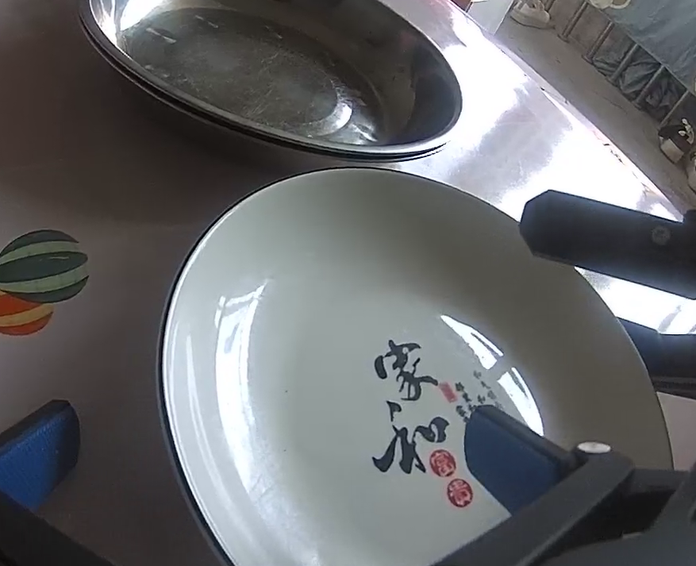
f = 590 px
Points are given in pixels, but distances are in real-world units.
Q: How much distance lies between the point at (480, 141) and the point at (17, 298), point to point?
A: 27.0 cm
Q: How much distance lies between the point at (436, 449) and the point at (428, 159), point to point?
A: 16.8 cm
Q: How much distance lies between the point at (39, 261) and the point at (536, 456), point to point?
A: 15.8 cm
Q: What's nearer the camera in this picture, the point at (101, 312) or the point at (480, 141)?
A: the point at (101, 312)
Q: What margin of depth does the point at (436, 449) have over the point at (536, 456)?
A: 7.8 cm
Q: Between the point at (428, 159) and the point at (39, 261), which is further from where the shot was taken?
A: the point at (428, 159)
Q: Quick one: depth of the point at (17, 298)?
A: 16.4 cm
